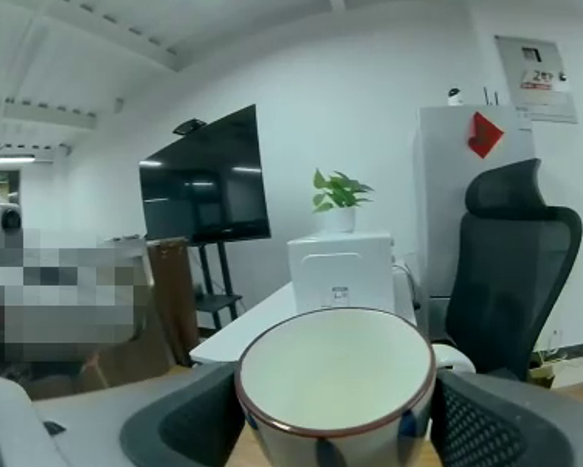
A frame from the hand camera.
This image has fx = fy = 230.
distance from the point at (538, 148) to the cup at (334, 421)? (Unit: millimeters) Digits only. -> 1651
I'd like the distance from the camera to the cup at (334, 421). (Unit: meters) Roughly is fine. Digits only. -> 0.05
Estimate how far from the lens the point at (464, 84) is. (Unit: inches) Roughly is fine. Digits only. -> 45
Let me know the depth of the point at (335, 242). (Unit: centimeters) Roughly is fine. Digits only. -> 62
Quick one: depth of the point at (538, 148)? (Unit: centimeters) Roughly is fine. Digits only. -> 84
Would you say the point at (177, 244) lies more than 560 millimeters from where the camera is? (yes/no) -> yes
